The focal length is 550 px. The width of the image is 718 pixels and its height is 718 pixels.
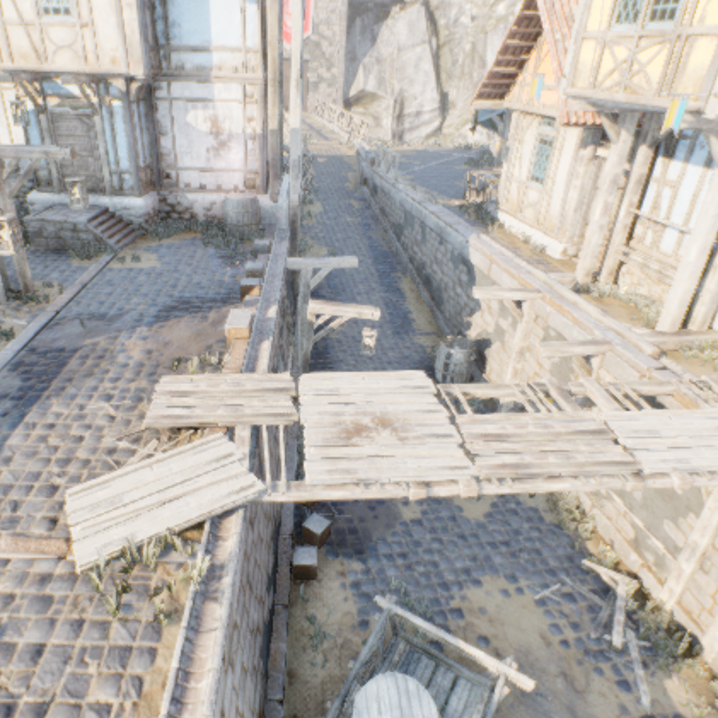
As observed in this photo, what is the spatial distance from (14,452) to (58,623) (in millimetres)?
2844

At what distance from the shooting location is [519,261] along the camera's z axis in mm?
14551

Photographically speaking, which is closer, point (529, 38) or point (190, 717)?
point (190, 717)

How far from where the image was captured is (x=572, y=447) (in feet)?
23.9

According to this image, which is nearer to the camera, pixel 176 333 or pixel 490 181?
pixel 176 333

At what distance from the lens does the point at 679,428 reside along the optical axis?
25.8 ft

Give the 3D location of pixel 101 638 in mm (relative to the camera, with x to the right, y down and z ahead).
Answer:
(-2311, 2500, 4678)

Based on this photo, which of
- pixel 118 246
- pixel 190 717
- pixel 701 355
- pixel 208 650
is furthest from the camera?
pixel 118 246

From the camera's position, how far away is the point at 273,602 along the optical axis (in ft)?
27.4

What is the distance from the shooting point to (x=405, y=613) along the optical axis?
6762 mm

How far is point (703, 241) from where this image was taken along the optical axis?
9.89 metres

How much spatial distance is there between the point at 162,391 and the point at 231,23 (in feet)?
35.5

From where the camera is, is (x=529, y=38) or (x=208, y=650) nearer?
(x=208, y=650)

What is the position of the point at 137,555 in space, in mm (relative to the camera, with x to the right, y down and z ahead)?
(-2294, 2018, 5424)

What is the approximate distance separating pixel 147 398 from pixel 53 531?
2646 millimetres

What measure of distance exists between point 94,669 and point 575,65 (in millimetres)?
12388

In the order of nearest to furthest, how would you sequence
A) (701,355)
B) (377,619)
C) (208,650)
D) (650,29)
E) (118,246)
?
(208,650), (377,619), (650,29), (701,355), (118,246)

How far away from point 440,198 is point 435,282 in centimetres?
377

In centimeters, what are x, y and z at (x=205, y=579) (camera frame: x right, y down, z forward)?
(-154, 218, 528)

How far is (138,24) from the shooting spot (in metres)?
12.6

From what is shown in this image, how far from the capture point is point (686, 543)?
29.3 ft

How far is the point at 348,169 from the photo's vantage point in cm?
2849

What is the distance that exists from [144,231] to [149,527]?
446 inches
